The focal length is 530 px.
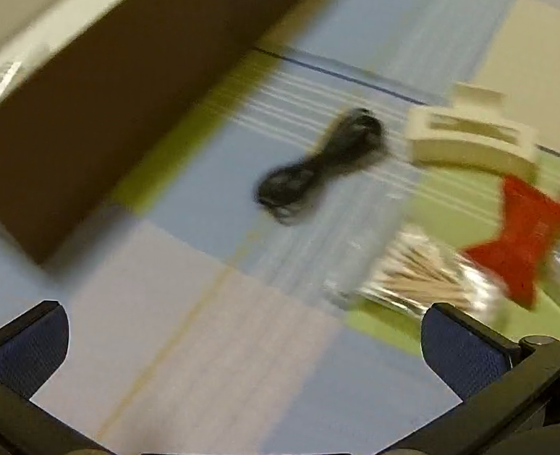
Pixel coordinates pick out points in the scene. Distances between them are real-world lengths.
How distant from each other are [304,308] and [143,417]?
10.5cm

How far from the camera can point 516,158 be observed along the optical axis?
0.312 meters

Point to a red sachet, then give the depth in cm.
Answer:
[522,241], 28.1 cm

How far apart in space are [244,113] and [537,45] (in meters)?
0.246

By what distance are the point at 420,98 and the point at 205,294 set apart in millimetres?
203

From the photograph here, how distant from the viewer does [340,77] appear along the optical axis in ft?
1.294

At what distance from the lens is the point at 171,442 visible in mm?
263

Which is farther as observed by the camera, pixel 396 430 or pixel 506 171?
pixel 506 171

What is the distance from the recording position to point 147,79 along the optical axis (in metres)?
0.333

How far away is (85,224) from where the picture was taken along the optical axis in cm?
34.2

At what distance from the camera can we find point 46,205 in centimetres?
30.7

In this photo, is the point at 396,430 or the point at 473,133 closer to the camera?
the point at 396,430

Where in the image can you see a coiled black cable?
(320, 166)

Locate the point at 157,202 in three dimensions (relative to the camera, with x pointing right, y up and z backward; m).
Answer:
(-0.079, 0.016, -0.347)

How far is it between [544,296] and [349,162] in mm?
150

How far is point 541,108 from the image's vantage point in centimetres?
35.8

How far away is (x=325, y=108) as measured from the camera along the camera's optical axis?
37.9 centimetres

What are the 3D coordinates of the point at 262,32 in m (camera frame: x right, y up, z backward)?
(-0.013, 0.157, -0.423)
